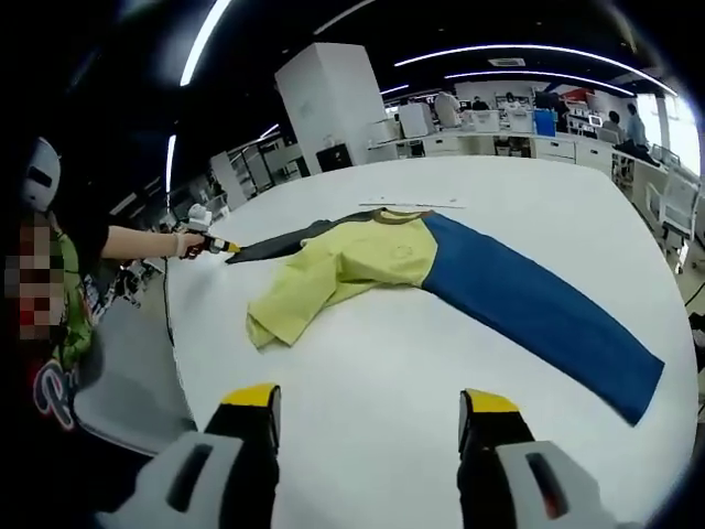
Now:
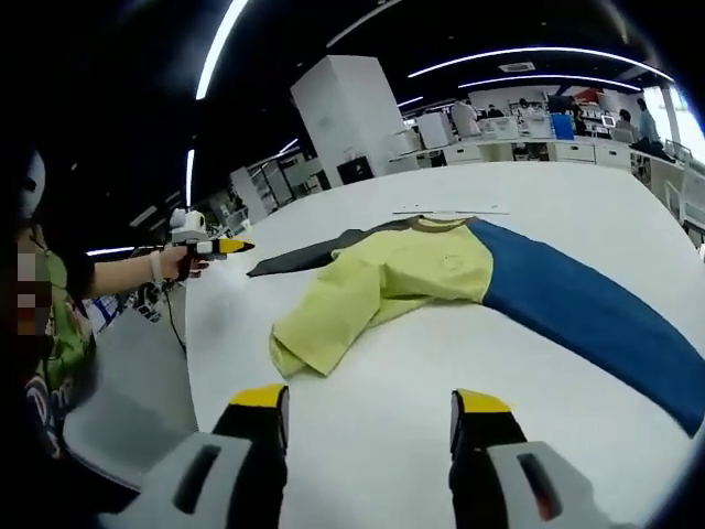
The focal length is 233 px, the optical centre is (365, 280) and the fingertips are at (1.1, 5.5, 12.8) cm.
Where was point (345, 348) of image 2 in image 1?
[306, 322]
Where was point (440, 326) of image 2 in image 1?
[385, 307]
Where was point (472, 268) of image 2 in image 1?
[417, 257]
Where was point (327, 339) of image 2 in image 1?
[292, 316]
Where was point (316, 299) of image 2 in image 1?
[284, 284]
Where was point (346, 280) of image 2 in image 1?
[310, 267]
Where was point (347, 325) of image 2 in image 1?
[308, 305]
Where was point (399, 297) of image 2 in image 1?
[352, 281]
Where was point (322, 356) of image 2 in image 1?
[287, 329]
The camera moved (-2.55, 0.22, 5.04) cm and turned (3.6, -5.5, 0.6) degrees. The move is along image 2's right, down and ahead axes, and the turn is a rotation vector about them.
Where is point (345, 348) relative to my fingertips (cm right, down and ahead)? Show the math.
Match in image 1: (306, 322)
Lens distortion: too large to triangulate
Depth by eye ≈ 23.1 cm
Right of the camera ≈ -2.1 cm
Down from the camera ≈ 6.9 cm
Offset = (right, down, depth) − fingertips = (-2.1, 6.9, 23.1) − (1.1, 5.5, 12.8) = (-3.2, 1.4, 10.3) cm
Between the fingers? no
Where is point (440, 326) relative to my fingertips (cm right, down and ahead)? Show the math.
Match in image 1: (385, 307)
Lens distortion: too large to triangulate
Depth by eye ≈ 21.6 cm
Right of the camera ≈ 7.2 cm
Down from the camera ≈ 4.5 cm
Offset = (right, down, depth) − fingertips = (7.2, 4.5, 21.6) − (1.1, 5.5, 12.8) = (6.1, -1.0, 8.8) cm
Between the fingers? no
